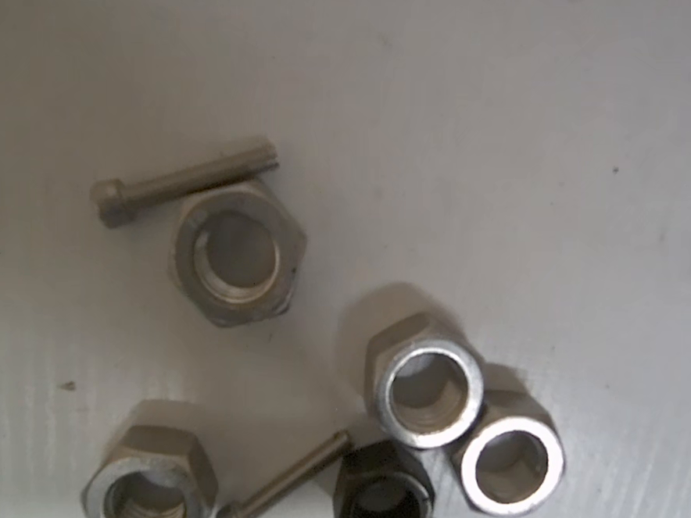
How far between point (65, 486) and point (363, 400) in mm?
69

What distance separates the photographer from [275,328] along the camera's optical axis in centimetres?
11.2

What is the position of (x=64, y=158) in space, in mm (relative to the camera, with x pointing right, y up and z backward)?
(-54, 17, -104)

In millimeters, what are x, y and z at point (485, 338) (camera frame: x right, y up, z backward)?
(32, -17, -116)

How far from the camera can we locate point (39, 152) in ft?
0.34

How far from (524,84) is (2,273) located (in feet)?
0.36

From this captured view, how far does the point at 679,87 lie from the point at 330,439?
10.1 centimetres

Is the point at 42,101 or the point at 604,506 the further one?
the point at 604,506

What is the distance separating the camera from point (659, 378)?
11.9cm

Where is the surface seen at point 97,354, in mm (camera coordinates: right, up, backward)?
(-52, -19, -110)

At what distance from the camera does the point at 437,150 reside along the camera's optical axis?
0.357 ft

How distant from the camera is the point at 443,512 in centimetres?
12.2

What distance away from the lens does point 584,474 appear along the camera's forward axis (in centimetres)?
12.2

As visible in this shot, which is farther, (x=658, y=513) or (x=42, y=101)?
(x=658, y=513)

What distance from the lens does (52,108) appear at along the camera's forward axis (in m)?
0.10

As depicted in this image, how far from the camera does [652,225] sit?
114 mm

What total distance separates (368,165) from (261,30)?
3.1 centimetres

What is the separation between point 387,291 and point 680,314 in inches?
2.67

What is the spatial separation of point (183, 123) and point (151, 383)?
0.167ft

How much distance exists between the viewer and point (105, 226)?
0.11 metres
